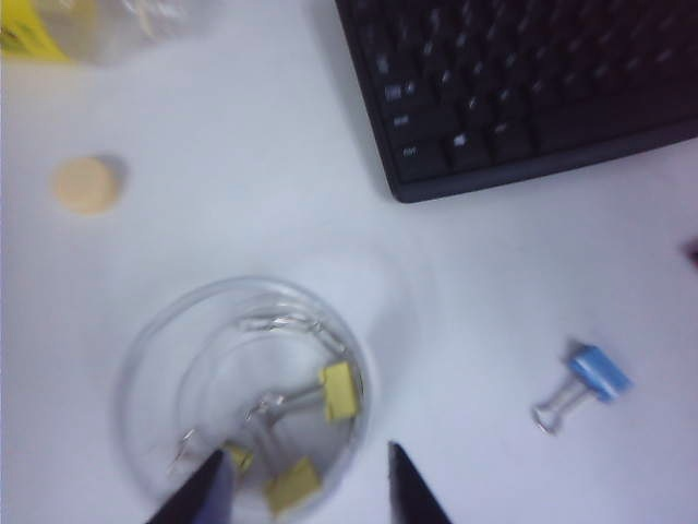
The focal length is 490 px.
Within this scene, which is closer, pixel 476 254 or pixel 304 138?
pixel 476 254

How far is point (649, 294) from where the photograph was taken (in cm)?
26.3

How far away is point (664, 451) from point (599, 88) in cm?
18.9

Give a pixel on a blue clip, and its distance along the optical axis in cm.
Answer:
(584, 382), 25.1 cm

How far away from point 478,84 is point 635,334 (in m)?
0.156

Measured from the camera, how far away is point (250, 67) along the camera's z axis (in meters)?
0.311

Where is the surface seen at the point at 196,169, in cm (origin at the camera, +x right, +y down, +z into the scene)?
(-9.5, -5.5, 29.1)

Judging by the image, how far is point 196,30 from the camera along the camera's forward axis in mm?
318

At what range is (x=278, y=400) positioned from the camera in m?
0.251

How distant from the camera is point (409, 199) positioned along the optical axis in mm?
271

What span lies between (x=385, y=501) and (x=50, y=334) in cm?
19.4

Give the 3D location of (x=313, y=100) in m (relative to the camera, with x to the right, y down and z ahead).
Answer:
(-0.027, -0.099, 0.304)

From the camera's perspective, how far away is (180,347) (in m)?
0.260

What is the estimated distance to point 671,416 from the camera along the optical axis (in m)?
0.245

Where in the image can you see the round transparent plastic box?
(242,397)

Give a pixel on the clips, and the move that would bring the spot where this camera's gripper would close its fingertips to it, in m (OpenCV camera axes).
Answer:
(341, 391), offset (0.001, 0.025, 0.148)

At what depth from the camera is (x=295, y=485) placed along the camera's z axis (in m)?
0.233

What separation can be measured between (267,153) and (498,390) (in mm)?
184

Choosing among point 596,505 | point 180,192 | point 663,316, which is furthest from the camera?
point 180,192

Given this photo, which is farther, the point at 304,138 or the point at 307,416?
the point at 304,138
